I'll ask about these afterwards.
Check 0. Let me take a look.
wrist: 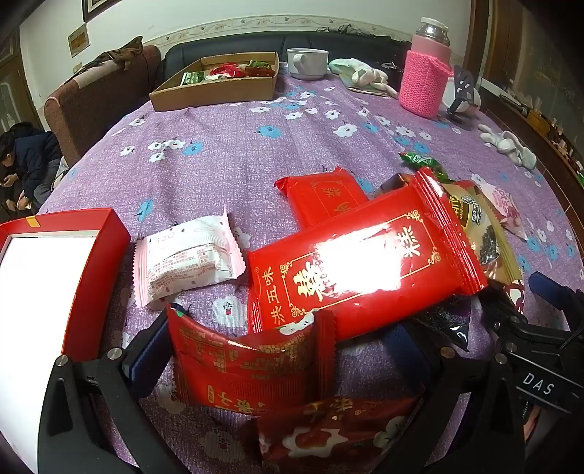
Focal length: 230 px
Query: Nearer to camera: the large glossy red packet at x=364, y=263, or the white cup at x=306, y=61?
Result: The large glossy red packet.
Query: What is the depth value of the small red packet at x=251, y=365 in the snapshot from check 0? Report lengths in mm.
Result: 68 mm.
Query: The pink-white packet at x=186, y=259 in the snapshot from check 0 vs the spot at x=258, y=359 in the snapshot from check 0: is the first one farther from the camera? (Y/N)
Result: Y.
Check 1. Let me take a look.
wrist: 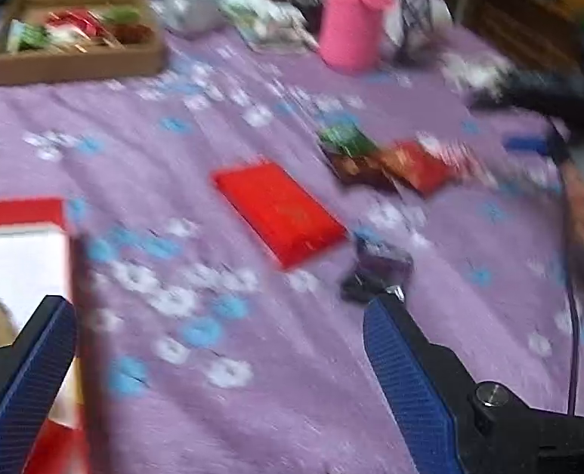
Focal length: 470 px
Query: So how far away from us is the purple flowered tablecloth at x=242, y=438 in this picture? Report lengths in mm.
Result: 206 mm.
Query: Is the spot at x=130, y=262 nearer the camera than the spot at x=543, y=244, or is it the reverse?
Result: The spot at x=130, y=262.
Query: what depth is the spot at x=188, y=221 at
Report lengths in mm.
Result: 316 mm.
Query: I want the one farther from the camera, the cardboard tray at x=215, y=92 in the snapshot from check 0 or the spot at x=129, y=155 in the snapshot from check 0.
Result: The cardboard tray at x=215, y=92 in the snapshot from check 0.
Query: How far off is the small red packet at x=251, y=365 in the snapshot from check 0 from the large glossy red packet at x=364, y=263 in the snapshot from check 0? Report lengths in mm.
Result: 58 mm.
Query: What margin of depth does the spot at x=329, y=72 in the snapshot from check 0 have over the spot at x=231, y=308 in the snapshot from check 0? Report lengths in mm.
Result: 291 mm.
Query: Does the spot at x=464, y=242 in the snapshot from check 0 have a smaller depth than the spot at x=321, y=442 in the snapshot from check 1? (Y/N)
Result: Y.
